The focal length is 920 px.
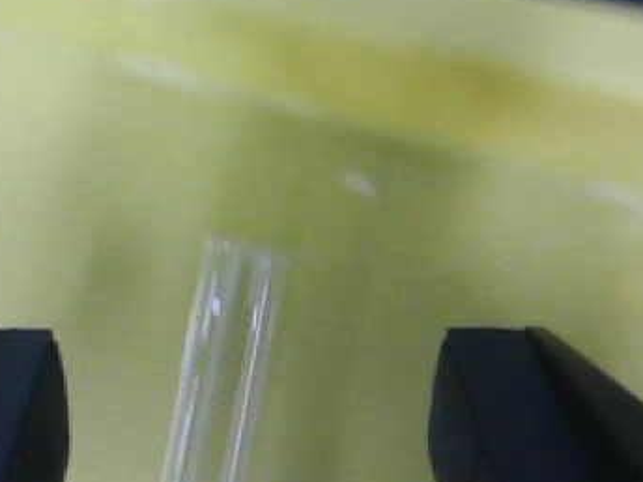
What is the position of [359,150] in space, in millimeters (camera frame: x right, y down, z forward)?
(8, -20, 203)

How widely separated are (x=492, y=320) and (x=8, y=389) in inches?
4.78

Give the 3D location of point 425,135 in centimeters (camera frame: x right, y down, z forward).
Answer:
(2.2, -2.2, 19.8)

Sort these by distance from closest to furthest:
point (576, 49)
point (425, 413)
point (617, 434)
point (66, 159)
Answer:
point (617, 434)
point (576, 49)
point (425, 413)
point (66, 159)

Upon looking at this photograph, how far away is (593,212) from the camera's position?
0.192 meters

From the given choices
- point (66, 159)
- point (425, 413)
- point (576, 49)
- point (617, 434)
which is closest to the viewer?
point (617, 434)

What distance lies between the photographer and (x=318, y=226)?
0.671 feet

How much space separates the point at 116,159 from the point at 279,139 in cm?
4.0

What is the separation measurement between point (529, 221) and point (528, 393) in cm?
10.2

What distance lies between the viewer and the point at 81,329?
0.212 meters

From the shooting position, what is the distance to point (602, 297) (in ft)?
0.631

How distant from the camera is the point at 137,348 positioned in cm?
20.9

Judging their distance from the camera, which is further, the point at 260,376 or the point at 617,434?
the point at 260,376

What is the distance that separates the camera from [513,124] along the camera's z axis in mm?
184

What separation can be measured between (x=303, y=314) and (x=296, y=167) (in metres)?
0.033

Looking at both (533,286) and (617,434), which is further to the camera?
(533,286)

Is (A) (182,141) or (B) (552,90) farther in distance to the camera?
(A) (182,141)

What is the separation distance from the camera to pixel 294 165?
0.206 m

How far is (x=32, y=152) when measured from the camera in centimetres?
22.0

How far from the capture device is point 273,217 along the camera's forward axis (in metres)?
0.207

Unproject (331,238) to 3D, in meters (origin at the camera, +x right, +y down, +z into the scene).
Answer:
(0.002, -0.001, 0.203)

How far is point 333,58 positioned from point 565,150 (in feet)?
0.160

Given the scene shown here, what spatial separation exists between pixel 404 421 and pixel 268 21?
0.281ft
